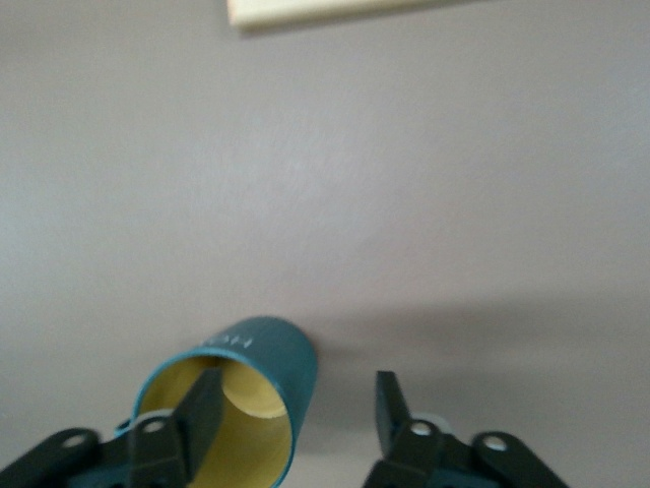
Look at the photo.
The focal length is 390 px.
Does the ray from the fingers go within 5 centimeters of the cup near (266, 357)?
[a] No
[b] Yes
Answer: b
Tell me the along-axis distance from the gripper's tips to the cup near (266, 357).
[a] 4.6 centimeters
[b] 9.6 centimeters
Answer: a
